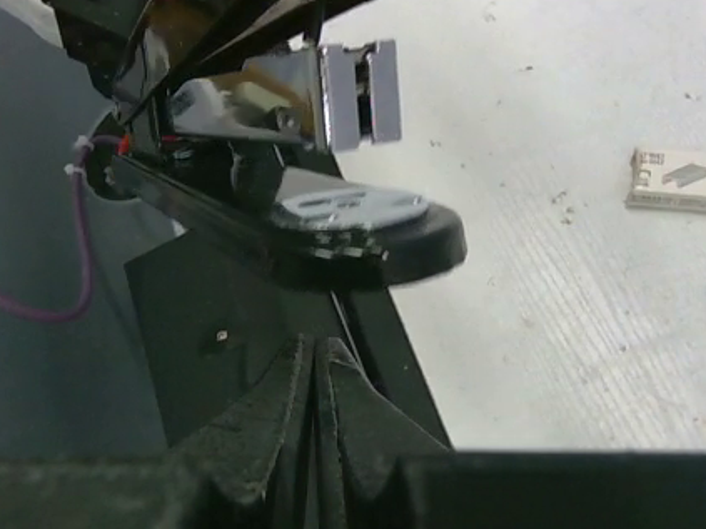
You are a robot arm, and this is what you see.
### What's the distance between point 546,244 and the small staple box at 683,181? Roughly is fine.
Approx. 8 centimeters.

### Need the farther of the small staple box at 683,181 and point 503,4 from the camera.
Point 503,4.

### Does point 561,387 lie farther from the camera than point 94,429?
No.

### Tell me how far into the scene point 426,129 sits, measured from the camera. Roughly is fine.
Approx. 45 centimeters.

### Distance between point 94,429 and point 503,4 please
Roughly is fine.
Approx. 41 centimeters.

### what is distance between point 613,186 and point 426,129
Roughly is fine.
Approx. 12 centimeters.

